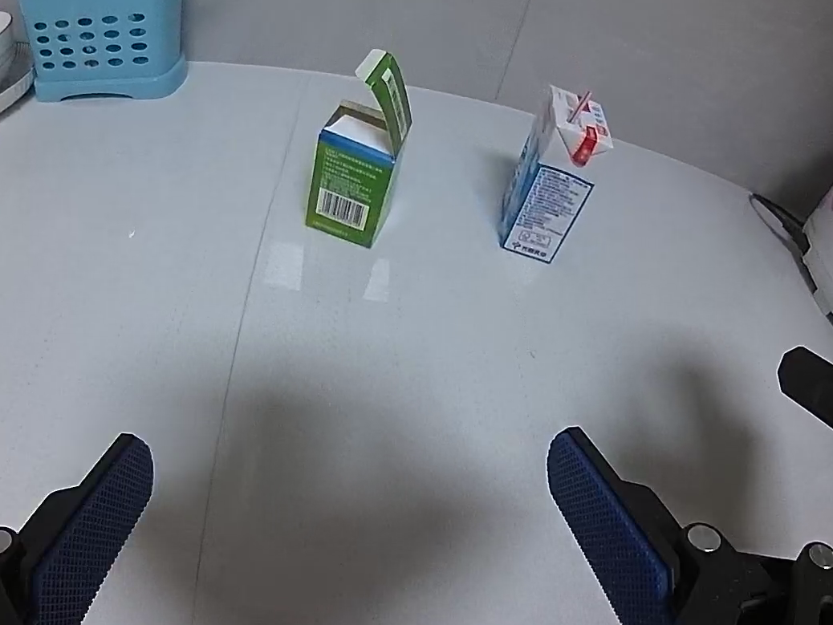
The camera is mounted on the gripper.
Question: The green carton seen at (353,180) is fixed in place; which horizontal direction should the blue cutlery holder seen at (104,28) be shifted to reach it?
Answer: Right

Question: I'm curious, is the green carton seen at (353,180) wider than 10 centimetres?
Answer: No

Question: To bring the blue cutlery holder seen at (104,28) over to the green carton seen at (353,180), does the robot need to move it down or up in the image?
Answer: Down

